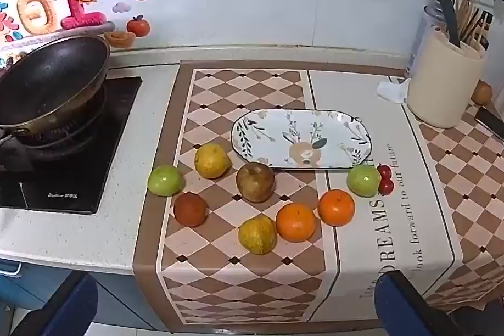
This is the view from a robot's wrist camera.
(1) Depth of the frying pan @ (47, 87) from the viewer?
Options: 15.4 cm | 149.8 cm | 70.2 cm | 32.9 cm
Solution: 70.2 cm
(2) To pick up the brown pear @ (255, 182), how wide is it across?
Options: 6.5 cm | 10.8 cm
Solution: 6.5 cm
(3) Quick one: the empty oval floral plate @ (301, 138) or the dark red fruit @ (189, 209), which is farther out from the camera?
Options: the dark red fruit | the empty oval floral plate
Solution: the empty oval floral plate
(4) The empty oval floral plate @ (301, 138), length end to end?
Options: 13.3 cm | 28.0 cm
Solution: 28.0 cm
